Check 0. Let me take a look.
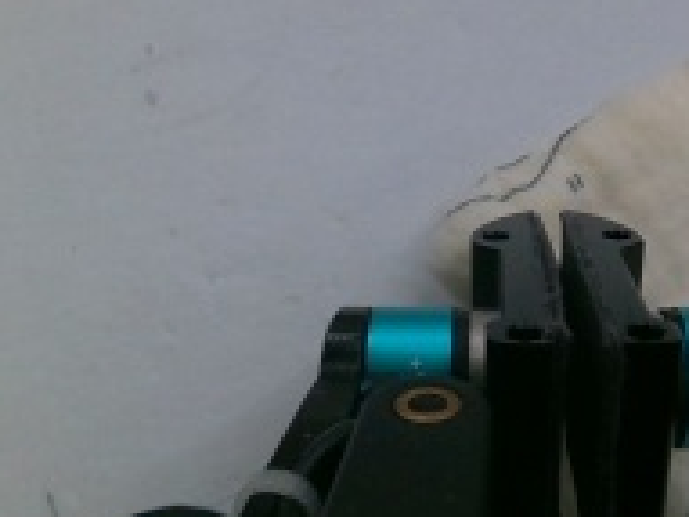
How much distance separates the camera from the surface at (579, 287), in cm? About 8.4cm
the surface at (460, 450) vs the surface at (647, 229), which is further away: The surface at (647, 229)
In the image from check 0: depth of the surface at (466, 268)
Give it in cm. About 11.8cm
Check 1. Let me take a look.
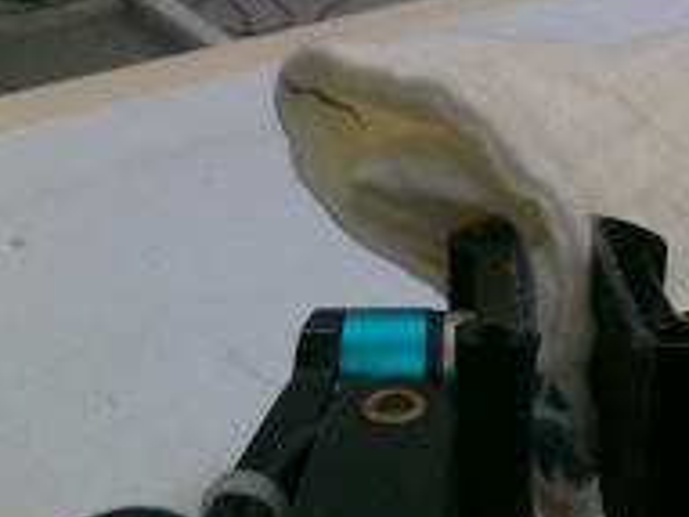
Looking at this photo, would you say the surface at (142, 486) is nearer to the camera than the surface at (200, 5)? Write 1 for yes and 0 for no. 1
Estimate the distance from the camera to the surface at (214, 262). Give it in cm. About 33.9cm
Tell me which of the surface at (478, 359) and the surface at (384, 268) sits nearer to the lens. The surface at (478, 359)
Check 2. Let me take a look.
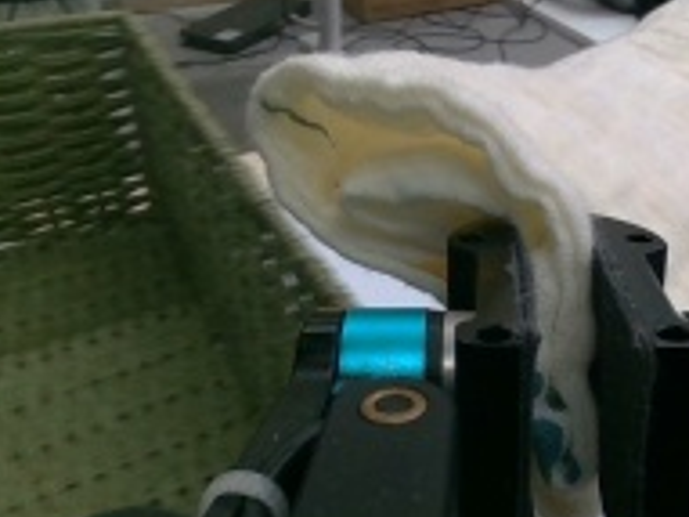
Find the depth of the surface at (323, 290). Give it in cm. About 21.2cm
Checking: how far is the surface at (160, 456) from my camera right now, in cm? About 31.4cm
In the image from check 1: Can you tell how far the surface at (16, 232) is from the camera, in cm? About 35.5cm
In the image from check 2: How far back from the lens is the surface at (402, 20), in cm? About 254.4cm
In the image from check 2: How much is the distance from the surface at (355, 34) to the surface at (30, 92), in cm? About 215.7cm
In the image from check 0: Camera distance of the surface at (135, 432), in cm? About 11.5cm
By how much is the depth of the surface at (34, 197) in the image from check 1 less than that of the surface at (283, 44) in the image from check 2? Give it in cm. 198.3cm
